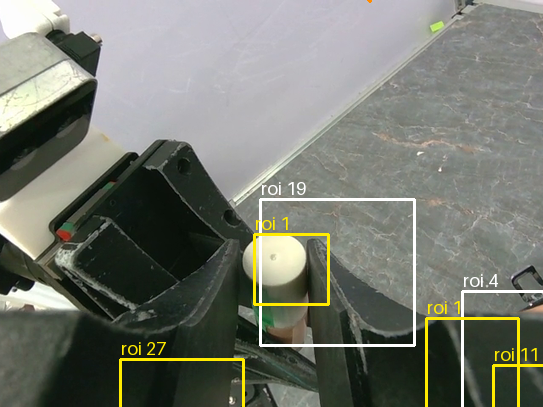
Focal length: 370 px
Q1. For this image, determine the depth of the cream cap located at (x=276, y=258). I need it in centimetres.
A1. Approximately 13.3 centimetres.

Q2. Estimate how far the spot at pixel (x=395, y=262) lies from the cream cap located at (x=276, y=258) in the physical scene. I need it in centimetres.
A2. Approximately 39.5 centimetres.

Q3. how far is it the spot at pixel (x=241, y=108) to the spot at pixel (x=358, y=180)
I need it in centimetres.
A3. Approximately 26.1 centimetres.

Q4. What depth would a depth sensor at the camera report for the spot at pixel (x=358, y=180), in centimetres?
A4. Approximately 59.5 centimetres.

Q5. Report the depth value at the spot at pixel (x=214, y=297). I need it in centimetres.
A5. Approximately 8.8 centimetres.

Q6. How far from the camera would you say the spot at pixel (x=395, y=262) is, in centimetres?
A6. Approximately 48.7 centimetres.

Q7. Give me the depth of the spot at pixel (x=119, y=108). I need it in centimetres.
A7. Approximately 59.8 centimetres.

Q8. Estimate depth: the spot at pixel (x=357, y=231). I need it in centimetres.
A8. Approximately 54.4 centimetres.

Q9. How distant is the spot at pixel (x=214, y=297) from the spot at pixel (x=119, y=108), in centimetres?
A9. Approximately 58.7 centimetres.

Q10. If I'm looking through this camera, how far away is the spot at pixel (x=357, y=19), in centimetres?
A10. Approximately 68.5 centimetres.

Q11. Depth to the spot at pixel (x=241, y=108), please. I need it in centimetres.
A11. Approximately 69.2 centimetres.

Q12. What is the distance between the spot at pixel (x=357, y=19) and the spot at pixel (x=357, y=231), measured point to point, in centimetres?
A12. Approximately 41.5 centimetres.

